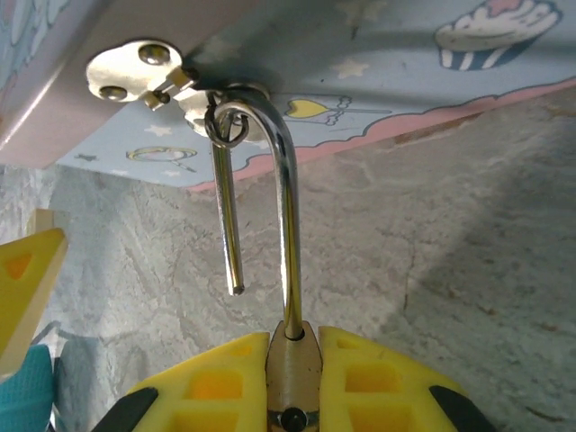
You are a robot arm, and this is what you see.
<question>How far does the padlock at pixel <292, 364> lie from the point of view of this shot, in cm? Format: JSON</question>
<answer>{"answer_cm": 7.4}</answer>
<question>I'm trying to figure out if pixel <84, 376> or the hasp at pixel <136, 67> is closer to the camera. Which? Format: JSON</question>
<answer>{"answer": "hasp at pixel <136, 67>"}</answer>
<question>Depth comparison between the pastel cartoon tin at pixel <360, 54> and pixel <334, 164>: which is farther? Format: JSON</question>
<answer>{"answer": "pixel <334, 164>"}</answer>
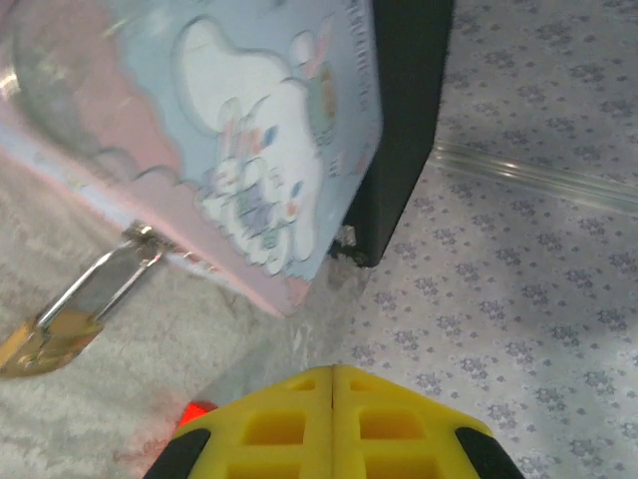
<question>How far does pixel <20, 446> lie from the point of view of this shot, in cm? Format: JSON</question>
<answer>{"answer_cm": 16.8}</answer>
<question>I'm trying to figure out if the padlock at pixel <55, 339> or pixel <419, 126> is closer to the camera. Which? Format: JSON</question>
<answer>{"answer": "padlock at pixel <55, 339>"}</answer>
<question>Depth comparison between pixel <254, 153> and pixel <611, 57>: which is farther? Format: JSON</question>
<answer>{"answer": "pixel <611, 57>"}</answer>
